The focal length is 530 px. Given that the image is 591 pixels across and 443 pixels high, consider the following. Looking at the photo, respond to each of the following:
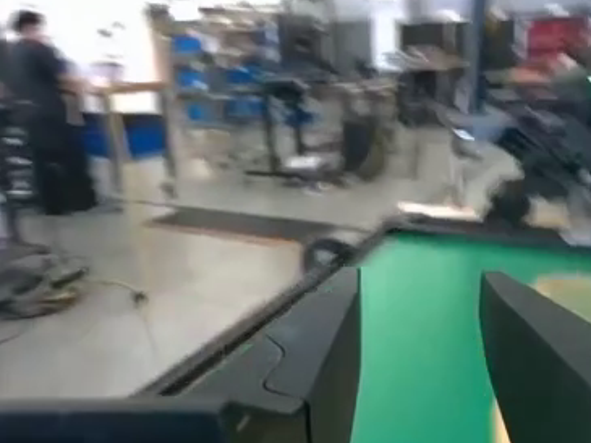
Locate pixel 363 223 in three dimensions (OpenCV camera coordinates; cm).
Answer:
(47.6, 1.5, 359.7)

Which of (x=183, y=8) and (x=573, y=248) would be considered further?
(x=183, y=8)

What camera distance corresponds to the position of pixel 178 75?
4.962 metres

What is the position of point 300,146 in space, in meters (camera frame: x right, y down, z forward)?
(0.063, -0.750, 5.240)

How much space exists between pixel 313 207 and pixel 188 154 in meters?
1.796

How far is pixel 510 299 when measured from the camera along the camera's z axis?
86 mm

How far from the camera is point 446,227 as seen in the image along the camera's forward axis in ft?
2.789

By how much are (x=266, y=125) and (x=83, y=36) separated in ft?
5.526

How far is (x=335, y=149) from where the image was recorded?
16.541ft

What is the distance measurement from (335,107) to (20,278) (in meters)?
3.068

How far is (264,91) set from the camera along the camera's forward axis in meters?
5.006

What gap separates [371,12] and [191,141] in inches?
84.41

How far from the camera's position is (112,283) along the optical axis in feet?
9.959

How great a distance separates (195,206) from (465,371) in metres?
4.096

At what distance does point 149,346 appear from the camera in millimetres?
2322

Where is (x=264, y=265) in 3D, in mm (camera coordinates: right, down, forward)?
(-163, 251, 3060)

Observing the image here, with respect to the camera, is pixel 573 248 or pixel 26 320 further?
pixel 26 320

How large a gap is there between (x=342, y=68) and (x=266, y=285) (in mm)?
2896

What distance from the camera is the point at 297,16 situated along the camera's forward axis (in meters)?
4.842

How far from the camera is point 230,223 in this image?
3.859 meters

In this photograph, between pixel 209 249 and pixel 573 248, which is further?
pixel 209 249

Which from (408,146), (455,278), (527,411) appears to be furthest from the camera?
(408,146)

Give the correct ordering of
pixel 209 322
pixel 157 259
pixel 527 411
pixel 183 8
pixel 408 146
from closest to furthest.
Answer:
pixel 527 411, pixel 209 322, pixel 157 259, pixel 183 8, pixel 408 146
